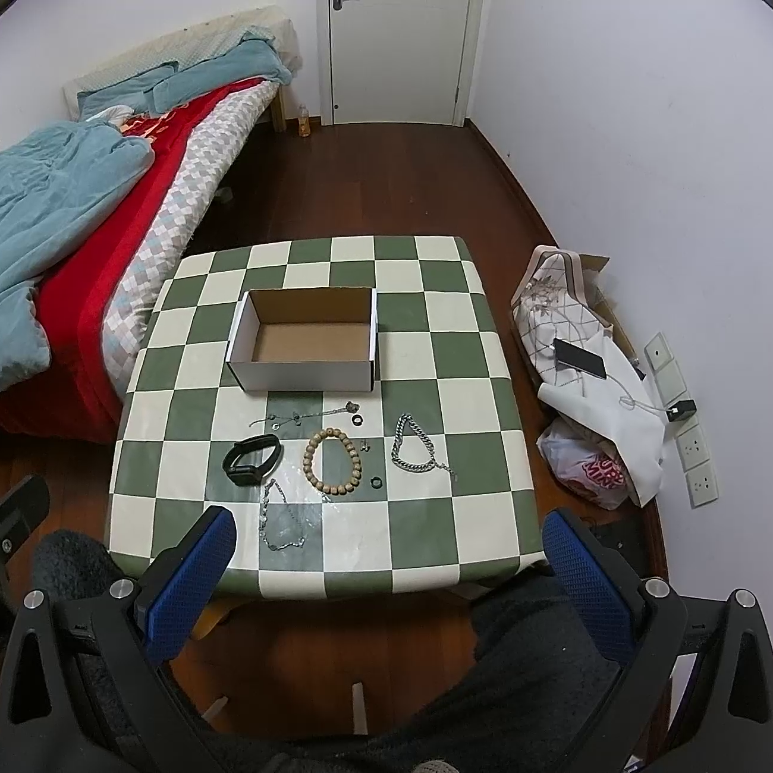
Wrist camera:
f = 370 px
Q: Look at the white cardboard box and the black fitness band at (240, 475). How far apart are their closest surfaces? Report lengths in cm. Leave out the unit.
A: 6.3
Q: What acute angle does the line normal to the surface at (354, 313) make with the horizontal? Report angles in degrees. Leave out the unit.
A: 8
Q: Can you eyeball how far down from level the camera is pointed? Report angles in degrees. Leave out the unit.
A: 60
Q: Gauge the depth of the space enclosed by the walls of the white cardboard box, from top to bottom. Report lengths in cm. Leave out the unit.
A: 7.1
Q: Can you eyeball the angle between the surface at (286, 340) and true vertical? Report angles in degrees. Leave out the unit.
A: 89
